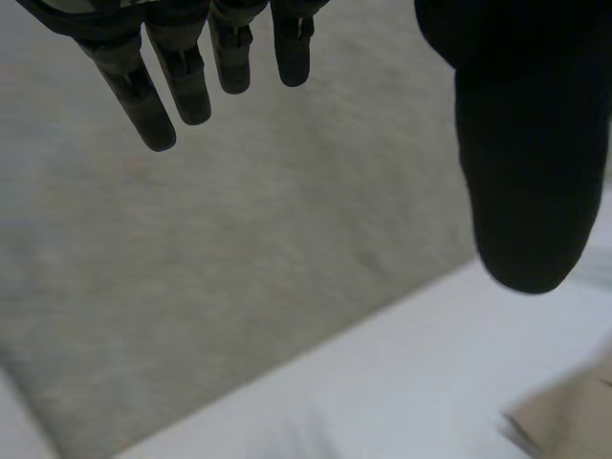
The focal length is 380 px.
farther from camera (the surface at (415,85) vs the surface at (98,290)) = The surface at (415,85).
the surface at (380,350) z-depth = 618 mm.
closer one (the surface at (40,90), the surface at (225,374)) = The surface at (40,90).
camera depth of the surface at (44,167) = 557 mm.
